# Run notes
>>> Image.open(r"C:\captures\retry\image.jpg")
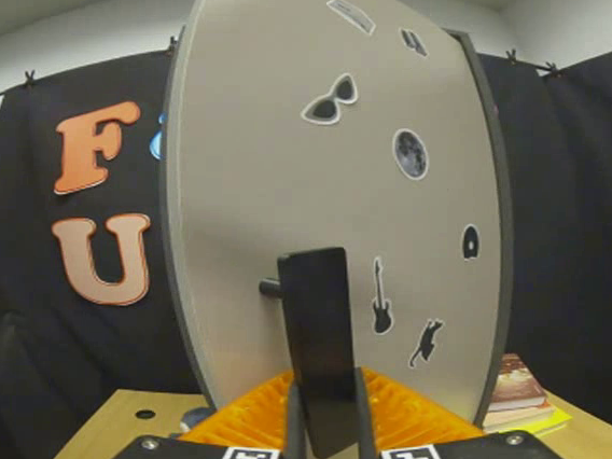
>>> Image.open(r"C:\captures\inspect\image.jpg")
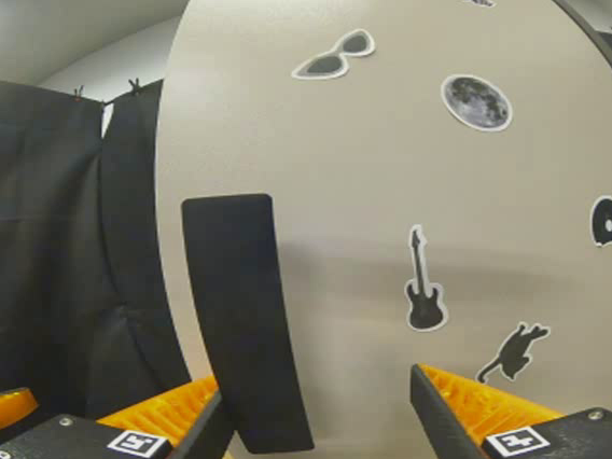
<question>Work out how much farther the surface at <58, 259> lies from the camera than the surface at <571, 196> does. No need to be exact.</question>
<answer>Looks like 54cm.</answer>
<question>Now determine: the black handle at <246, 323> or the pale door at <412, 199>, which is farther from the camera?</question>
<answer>The pale door, by depth.</answer>
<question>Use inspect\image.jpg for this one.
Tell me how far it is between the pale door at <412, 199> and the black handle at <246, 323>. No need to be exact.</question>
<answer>The distance is about 10cm.</answer>
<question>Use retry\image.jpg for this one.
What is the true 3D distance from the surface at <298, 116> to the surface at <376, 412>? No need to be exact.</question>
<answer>Somewhere around 15cm.</answer>
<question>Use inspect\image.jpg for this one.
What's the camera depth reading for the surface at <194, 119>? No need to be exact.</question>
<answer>I'd estimate 17cm.</answer>
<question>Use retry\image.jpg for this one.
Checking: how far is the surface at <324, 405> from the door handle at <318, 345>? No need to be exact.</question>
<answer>Just about 4cm.</answer>
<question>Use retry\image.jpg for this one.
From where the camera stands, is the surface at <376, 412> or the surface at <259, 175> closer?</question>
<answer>The surface at <376, 412>, I think.</answer>
